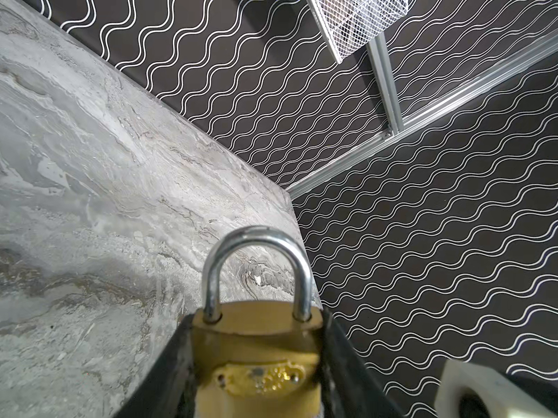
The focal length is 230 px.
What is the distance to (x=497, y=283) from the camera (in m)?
0.56

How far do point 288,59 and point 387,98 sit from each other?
0.929ft

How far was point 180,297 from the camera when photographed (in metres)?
0.31

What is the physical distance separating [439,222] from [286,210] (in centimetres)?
41.2

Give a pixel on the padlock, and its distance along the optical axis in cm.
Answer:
(258,362), 7.2 cm

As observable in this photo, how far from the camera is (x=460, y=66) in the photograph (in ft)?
2.08

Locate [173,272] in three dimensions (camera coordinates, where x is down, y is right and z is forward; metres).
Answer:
(0.080, -0.145, 0.313)

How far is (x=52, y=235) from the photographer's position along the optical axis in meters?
0.21

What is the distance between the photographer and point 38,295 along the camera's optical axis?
189mm

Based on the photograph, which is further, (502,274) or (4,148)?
(502,274)

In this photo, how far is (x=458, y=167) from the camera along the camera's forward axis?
65.9cm

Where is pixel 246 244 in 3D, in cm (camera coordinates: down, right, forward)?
(1.1, -1.2, 8.3)

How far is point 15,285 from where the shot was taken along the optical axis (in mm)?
179

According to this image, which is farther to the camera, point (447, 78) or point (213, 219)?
point (447, 78)

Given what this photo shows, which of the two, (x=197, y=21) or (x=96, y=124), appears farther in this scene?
(x=197, y=21)

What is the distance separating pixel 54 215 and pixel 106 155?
0.340 feet

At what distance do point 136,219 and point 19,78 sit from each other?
7.58 inches

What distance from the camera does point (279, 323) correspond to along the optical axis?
0.261 feet
